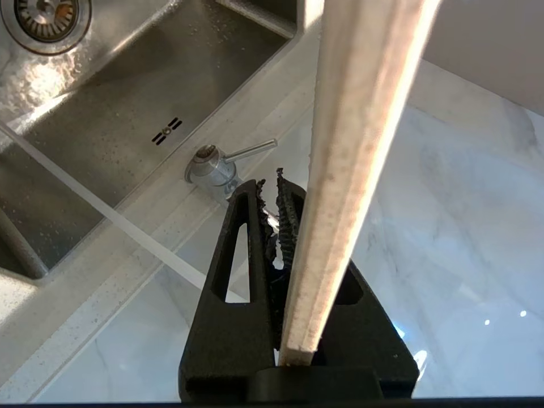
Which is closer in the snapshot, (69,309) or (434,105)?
(69,309)

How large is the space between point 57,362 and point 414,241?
0.53 metres

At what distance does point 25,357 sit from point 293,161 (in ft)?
1.58

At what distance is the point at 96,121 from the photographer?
20.05 inches

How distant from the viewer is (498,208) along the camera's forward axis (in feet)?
1.85

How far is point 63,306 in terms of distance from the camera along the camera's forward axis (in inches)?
18.45

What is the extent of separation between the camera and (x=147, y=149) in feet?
1.65

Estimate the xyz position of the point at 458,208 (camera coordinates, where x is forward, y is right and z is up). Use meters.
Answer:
(0.567, 0.274, -0.007)

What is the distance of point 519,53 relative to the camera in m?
0.57

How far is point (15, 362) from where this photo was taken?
17.70 inches

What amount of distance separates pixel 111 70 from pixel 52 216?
236 mm

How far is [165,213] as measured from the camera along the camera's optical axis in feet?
1.75

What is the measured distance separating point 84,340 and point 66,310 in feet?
0.17

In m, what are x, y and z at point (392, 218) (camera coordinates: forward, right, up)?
(0.562, 0.177, -0.022)

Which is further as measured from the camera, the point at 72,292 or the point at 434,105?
the point at 434,105

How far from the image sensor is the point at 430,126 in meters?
0.62

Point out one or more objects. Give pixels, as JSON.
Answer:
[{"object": "sink", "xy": [61, 181]}, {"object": "board", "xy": [356, 141]}]
